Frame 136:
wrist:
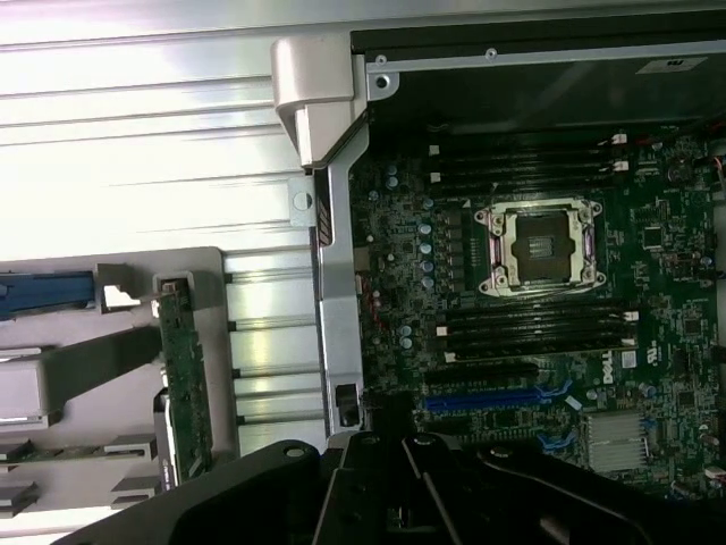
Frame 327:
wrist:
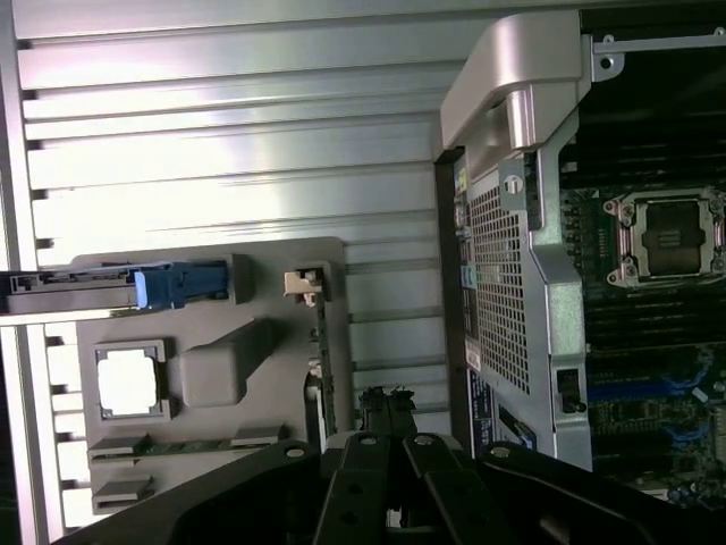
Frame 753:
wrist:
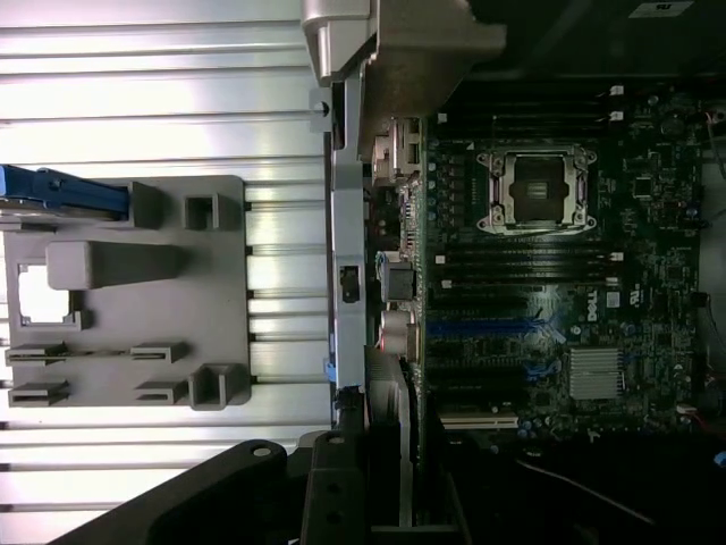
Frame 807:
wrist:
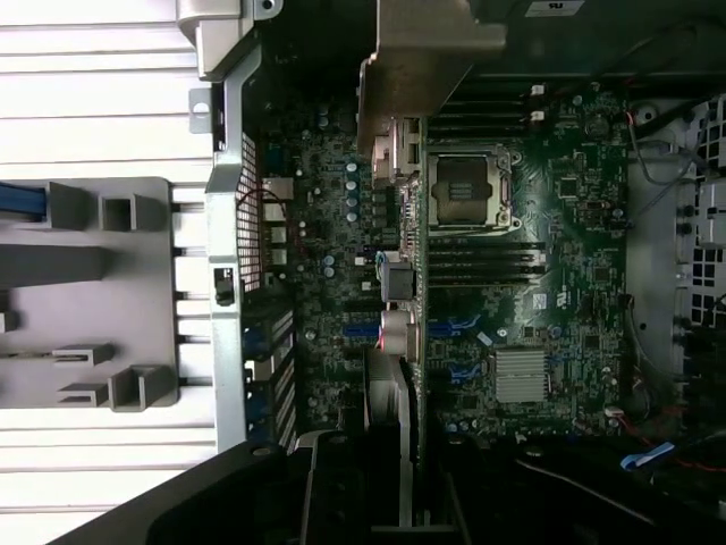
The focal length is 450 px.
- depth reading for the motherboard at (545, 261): 364 mm
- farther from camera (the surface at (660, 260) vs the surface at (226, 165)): the surface at (660, 260)
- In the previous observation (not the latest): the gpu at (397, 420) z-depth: 124 mm
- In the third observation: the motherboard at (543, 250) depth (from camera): 381 mm
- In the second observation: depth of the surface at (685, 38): 196 mm
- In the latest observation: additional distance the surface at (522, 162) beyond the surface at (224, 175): 135 mm
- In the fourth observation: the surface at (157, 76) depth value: 391 mm
